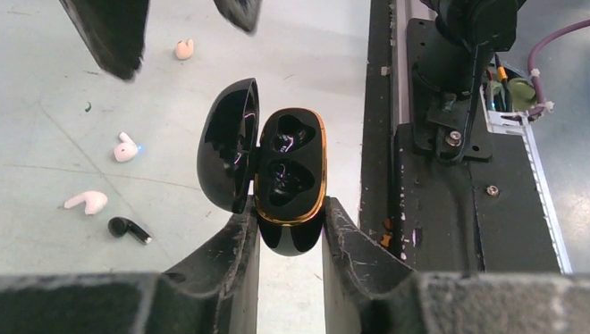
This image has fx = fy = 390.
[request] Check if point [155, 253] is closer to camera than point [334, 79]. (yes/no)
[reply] yes
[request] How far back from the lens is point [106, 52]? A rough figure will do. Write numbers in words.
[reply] thirteen centimetres
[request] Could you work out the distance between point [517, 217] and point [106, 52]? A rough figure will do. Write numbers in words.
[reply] thirty-one centimetres
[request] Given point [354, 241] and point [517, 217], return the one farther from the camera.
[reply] point [517, 217]
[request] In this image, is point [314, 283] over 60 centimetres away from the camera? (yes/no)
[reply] no
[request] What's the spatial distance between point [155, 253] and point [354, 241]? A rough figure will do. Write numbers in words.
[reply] twenty-two centimetres
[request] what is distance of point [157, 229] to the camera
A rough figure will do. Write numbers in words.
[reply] twenty-nine centimetres
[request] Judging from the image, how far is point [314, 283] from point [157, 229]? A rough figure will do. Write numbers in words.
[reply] twelve centimetres
